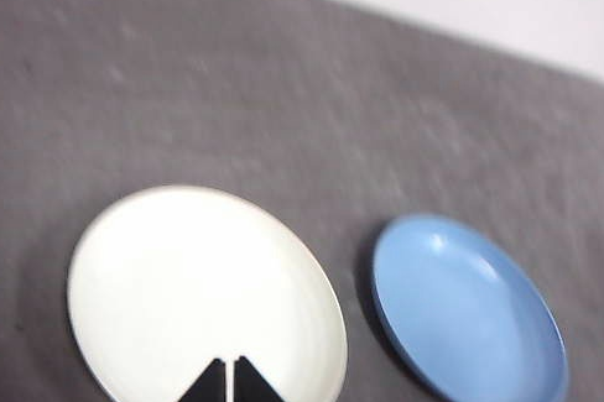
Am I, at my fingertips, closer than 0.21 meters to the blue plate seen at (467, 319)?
no
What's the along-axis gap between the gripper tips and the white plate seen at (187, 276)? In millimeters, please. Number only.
274
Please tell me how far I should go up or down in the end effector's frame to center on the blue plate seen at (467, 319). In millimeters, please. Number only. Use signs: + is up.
-178
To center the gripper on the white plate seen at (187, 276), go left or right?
left
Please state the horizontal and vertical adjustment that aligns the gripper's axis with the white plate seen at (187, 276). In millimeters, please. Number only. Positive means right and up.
[-33, -100]
